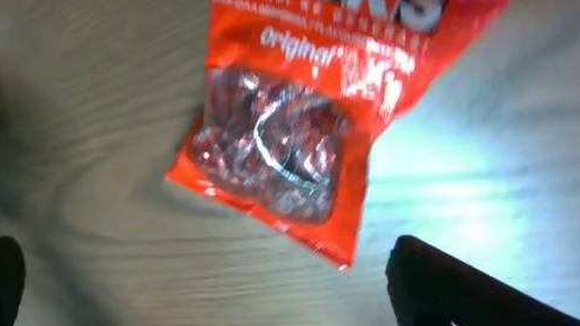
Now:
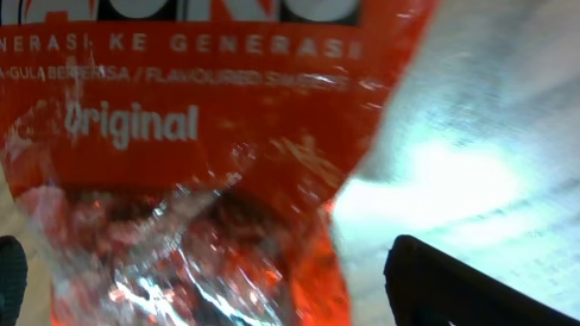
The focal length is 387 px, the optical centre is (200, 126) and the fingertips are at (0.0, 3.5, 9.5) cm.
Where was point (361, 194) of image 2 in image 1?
[393, 141]
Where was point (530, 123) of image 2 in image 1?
[509, 128]
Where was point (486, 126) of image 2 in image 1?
[482, 122]
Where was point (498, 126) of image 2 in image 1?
[489, 124]
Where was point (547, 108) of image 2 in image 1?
[522, 122]
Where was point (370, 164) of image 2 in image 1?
[406, 120]
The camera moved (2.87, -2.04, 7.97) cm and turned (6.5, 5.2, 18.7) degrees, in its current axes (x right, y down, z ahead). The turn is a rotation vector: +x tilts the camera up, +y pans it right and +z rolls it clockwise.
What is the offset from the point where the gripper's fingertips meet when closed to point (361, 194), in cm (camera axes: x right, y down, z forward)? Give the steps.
In image 1: (393, 141)
Lens distortion: small
Without the rotation = (393, 141) rotated by (-6.5, -5.2, -18.7) degrees = (354, 128)
Shift in y = 128 - 194 = -66 px
Pixels from centre = 128 - 126 = 2 px
Depth = (focal length * move down - pixels from centre * move ahead) / shift = (387 * (-2.04) - 2 * 7.97) / (-66) = (-789.48 - 15.94) / (-66) = -805.42 / (-66) = 12.2 cm
Right of the camera = (x - centre x) * depth / focal length = (361 - 200) * 12.2 / 387 = 5.1 cm
Down from the camera = (y - centre y) * depth / focal length = (194 - 126) * 12.2 / 387 = 2.1 cm
From the fingertips = (right, down, depth) - fingertips = (5.1, 2.1, 12.2) - (0.0, 3.5, 9.5) = (5.1, -1.4, 2.7) cm
Between the fingers? no
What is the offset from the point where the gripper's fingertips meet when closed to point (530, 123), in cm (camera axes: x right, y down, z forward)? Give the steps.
In image 1: (509, 128)
Lens distortion: small
Without the rotation = (509, 128) rotated by (-6.5, -5.2, -18.7) degrees = (446, 83)
Shift in x = 446 - 530 = -84 px
Pixels from centre = 446 - 200 = 246 px
Depth = (focal length * move right - pixels from centre * move ahead) / shift = (387 * 2.87 - 246 * 7.97) / (-84) = (1110.69 - 1960.62) / (-84) = -849.93 / (-84) = 10.1 cm
Right of the camera = (x - centre x) * depth / focal length = (530 - 200) * 10.1 / 387 = 8.6 cm
Down from the camera = (y - centre y) * depth / focal length = (123 - 126) * 10.1 / 387 = -0.1 cm
From the fingertips = (right, down, depth) - fingertips = (8.6, -0.1, 10.1) - (0.0, 3.5, 9.5) = (8.6, -3.6, 0.6) cm
Between the fingers? no
